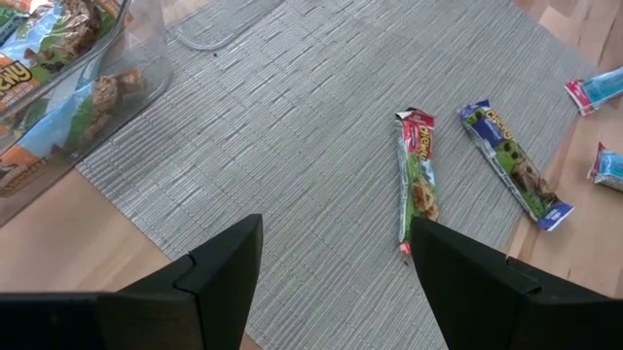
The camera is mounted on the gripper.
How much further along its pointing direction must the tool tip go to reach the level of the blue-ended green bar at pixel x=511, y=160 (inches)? 8.2 inches in the pointing direction.
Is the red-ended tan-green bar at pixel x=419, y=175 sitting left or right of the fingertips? Confirmed: right.
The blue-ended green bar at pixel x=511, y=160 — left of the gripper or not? No
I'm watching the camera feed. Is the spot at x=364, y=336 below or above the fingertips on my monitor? The spot at x=364, y=336 appears below the fingertips in the picture.
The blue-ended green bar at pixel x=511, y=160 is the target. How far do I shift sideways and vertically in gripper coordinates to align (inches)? It's 7.5 inches right and 1.4 inches down.
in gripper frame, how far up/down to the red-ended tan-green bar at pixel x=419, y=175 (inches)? It's 1.6 inches down in the gripper's frame.
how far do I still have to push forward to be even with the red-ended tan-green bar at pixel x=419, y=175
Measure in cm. 17.7 centimeters more.
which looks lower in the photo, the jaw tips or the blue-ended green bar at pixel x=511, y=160 In the photo, the jaw tips appear lower than the blue-ended green bar at pixel x=511, y=160.
